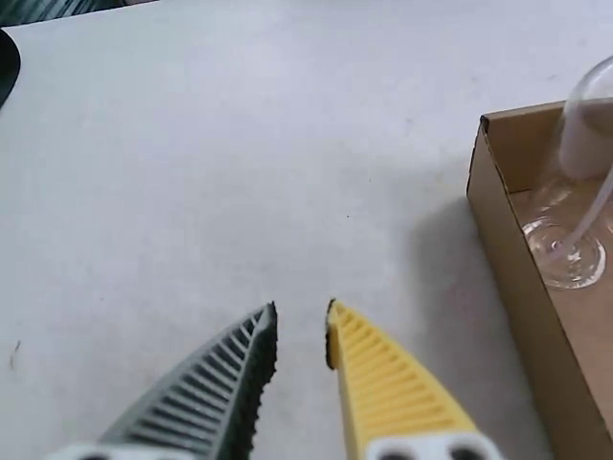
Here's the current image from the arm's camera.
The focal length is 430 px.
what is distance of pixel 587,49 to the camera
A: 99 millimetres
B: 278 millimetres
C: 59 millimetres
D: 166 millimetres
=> B: 278 millimetres
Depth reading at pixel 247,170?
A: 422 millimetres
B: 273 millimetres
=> B: 273 millimetres
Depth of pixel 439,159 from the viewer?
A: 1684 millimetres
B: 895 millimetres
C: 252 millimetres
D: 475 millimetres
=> C: 252 millimetres
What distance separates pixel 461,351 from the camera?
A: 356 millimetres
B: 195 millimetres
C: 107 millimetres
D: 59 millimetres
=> B: 195 millimetres
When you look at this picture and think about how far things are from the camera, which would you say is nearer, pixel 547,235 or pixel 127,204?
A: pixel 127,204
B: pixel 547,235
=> B: pixel 547,235
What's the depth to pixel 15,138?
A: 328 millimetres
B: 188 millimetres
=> A: 328 millimetres
